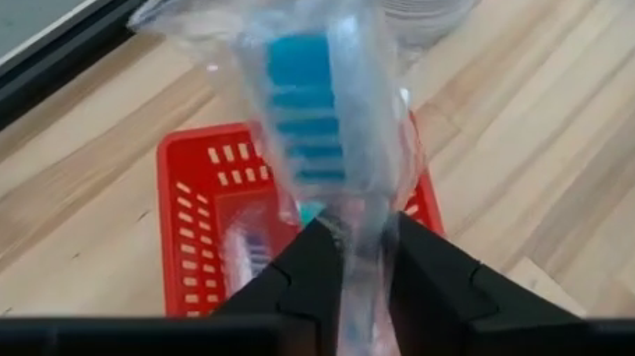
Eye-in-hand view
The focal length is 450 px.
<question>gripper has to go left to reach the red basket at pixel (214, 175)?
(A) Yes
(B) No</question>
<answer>(A)</answer>
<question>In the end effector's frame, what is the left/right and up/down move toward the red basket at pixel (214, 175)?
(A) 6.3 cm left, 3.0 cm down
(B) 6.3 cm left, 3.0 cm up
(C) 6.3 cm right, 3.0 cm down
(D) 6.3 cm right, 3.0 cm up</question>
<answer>(A)</answer>
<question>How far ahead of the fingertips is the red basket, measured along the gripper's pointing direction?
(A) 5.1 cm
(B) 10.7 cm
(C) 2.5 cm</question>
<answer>(B)</answer>
